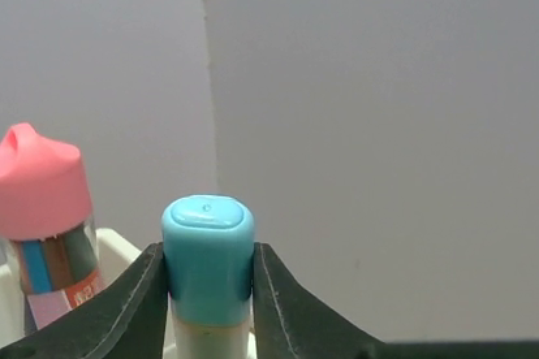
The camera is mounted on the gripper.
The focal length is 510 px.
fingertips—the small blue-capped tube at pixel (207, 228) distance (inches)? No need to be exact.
1
